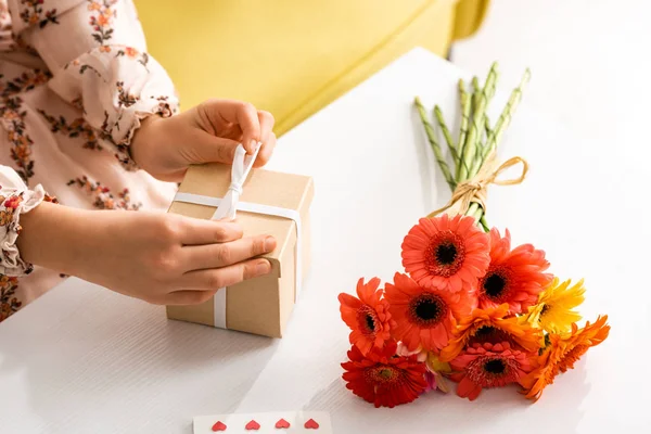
Straight-line distance, the bundled stems at 472,132 to the raffia twine tie at 482,186: 17 cm.
Straight-line distance, pixel 79,303 to the white satin ribbon at 230,213: 20 cm.
Straight-line distance, the gift box at 255,217 to pixel 115,182: 32 cm.
Straight-line distance, the bouquet of gerberas at 466,289 to pixel 58,18: 64 cm.
The white satin ribbon at 230,213 has a depth from the camera of 117 cm.
The depth of the gift box at 255,217 is 117 cm.
Measured from the camera, the closer of the bundled stems at 472,132 and the bouquet of gerberas at 466,289 is the bouquet of gerberas.
